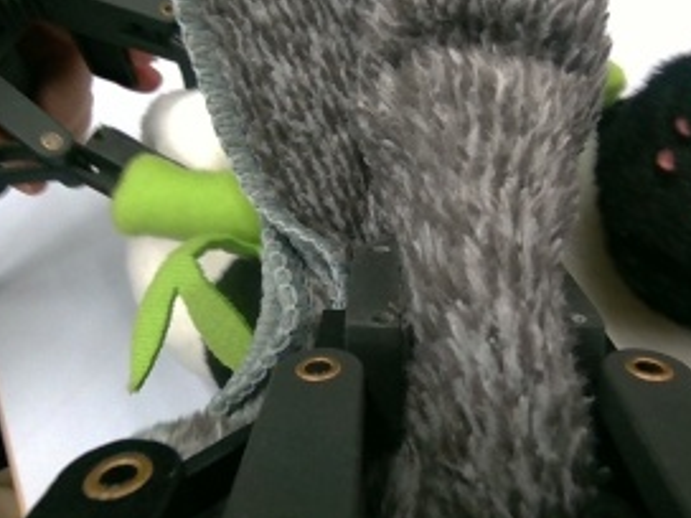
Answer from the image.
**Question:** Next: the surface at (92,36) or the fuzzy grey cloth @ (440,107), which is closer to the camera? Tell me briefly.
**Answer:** Closer: the fuzzy grey cloth @ (440,107)

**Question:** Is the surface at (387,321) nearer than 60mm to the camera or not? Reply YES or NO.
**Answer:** NO.

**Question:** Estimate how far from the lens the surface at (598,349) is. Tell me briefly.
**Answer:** 78mm or so.

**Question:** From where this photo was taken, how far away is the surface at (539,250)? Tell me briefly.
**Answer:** Approximately 76mm.

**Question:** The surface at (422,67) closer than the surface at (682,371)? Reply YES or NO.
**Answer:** NO.

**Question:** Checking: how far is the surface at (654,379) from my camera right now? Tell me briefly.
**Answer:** About 67mm from the camera.

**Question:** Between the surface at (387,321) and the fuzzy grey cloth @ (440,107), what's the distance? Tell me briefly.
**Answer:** approx 34mm

